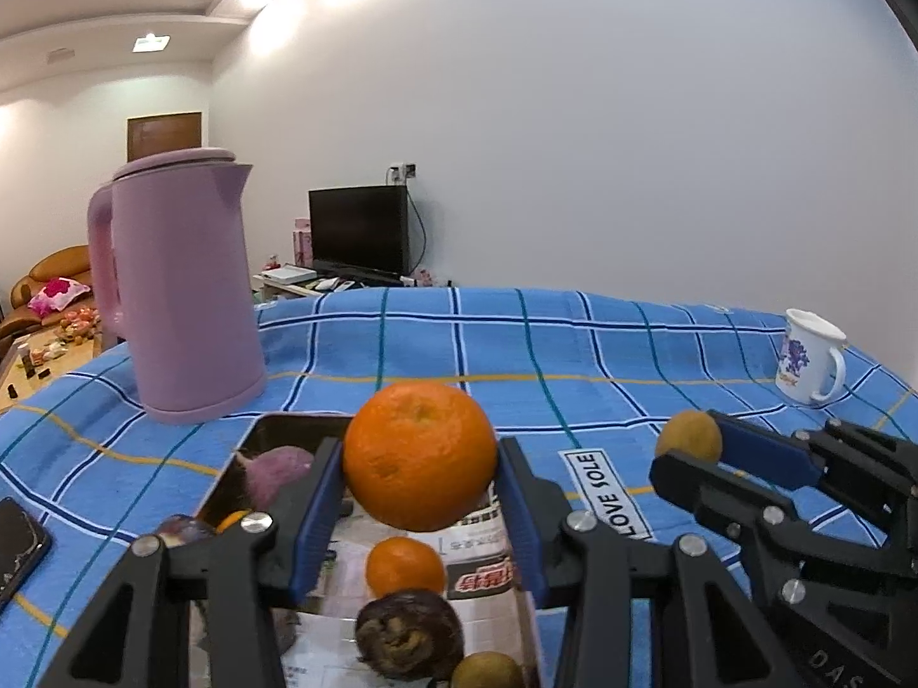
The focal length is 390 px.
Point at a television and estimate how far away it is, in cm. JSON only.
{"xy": [358, 226], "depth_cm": 194.2}
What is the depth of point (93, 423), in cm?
25.7
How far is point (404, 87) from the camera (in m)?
1.645
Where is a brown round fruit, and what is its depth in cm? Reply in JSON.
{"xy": [411, 630], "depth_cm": 11.5}
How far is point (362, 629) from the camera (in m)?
0.119
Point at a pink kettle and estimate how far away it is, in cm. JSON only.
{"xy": [167, 252], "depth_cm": 25.1}
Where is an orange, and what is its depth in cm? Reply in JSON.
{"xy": [418, 449], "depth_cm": 10.0}
